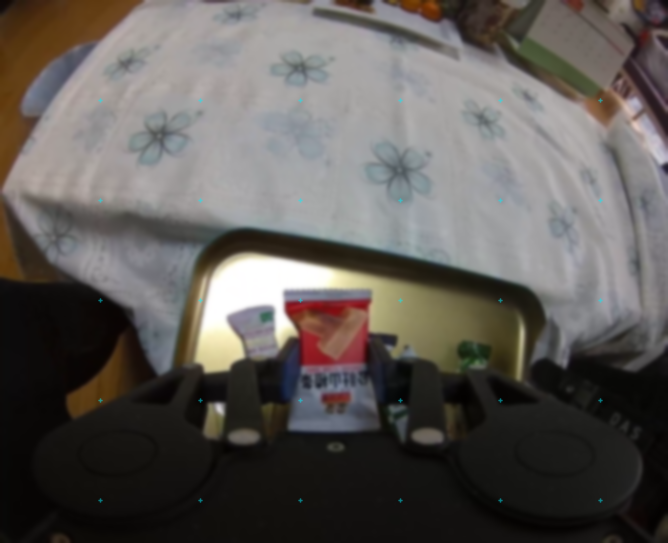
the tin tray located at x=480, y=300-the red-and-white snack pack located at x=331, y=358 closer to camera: the red-and-white snack pack
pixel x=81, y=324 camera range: 198mm
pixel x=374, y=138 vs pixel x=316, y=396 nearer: pixel x=316, y=396
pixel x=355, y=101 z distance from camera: 320mm
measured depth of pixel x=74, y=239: 257mm
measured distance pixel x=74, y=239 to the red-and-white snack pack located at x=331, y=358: 323mm
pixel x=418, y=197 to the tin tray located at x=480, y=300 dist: 118mm
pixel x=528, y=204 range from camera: 334mm
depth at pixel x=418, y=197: 297mm
